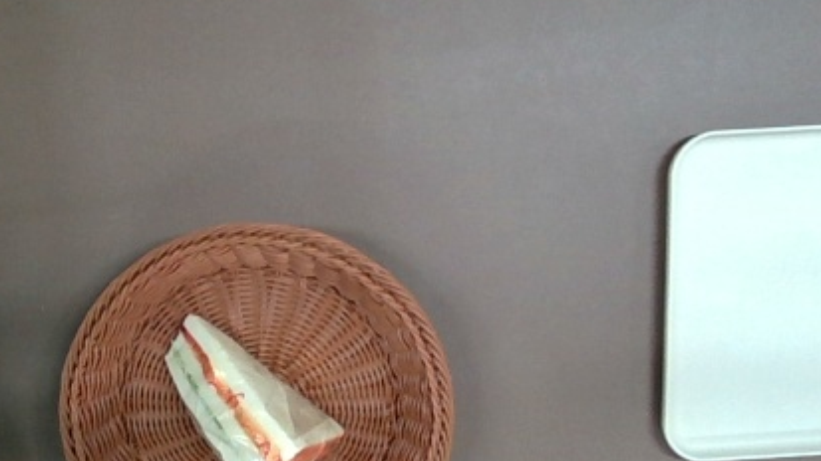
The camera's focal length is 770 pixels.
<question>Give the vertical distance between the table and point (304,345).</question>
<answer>2.1 cm.</answer>
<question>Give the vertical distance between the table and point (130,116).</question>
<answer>0.0 cm.</answer>
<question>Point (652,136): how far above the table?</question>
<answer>0.0 cm.</answer>
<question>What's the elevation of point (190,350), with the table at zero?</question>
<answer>5.0 cm.</answer>
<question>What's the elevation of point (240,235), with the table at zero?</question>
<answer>5.2 cm.</answer>
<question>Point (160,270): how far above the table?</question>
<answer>4.3 cm.</answer>
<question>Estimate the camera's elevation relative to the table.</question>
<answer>60.6 cm.</answer>
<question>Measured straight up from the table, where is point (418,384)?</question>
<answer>4.2 cm.</answer>
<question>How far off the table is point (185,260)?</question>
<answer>4.2 cm.</answer>
